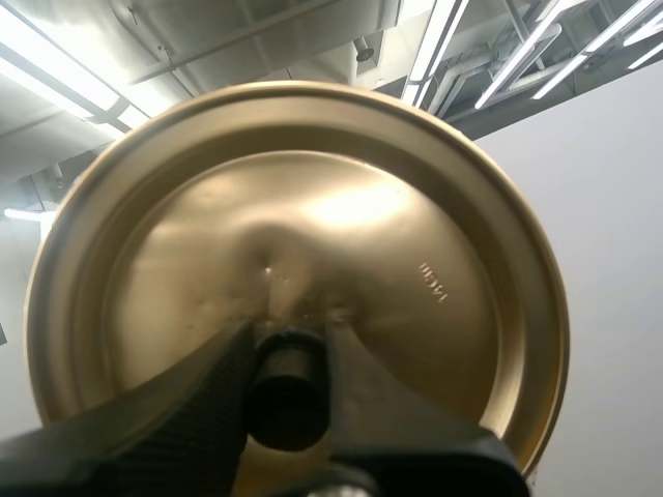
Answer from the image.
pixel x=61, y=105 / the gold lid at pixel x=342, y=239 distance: 2.11 meters.
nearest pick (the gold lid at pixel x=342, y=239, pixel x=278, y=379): Pixel x=278, y=379.
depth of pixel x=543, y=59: 4.50 meters.
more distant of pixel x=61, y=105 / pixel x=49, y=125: Pixel x=49, y=125.
